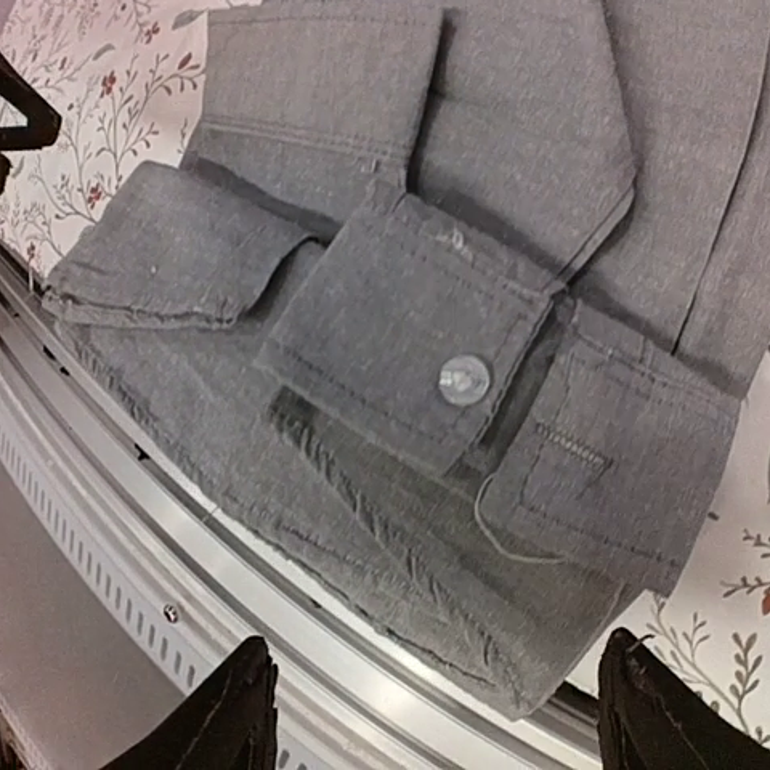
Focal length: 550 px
Q1. What offset, measured in the gripper's frame, separates the fingertips from the grey shirt @ (475, 241)?
A1. 1.0 centimeters to the right / 6.2 centimeters up / 7.4 centimeters forward.

